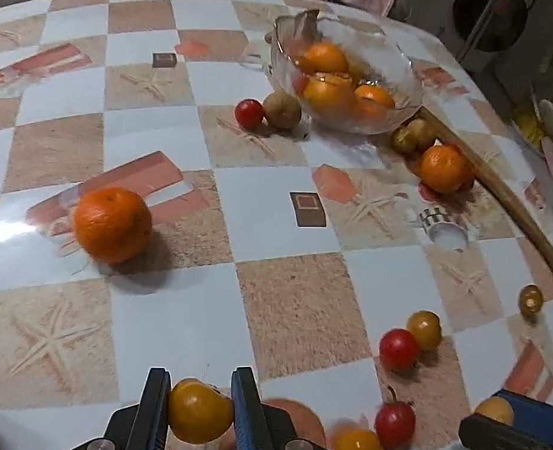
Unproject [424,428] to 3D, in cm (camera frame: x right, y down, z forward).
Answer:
(9.0, 10.8, 17.2)

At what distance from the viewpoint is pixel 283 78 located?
0.256 meters

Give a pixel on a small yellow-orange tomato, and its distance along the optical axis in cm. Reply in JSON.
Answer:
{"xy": [198, 412], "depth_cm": 9.4}

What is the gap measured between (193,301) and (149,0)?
333 mm

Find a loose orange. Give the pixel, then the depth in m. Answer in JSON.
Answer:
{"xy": [113, 224], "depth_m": 0.154}

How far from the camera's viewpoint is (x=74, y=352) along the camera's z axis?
143 mm

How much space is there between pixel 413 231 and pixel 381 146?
3.04 inches

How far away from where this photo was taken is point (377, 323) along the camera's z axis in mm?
198

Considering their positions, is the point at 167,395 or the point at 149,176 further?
the point at 149,176

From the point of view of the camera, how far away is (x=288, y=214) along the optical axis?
220 mm

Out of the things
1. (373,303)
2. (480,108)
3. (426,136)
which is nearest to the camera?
(373,303)

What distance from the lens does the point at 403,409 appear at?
0.517 feet

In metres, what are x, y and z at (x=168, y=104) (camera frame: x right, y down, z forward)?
(-0.074, -0.089, 0.247)

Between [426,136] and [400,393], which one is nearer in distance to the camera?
[400,393]

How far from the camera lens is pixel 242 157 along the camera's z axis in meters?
0.235

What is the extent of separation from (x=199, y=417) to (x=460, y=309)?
0.197 m

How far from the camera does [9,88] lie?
225mm

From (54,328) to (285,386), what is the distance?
0.384ft

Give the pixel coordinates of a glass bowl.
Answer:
[400, 69]

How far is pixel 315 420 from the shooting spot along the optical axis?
16.0 centimetres
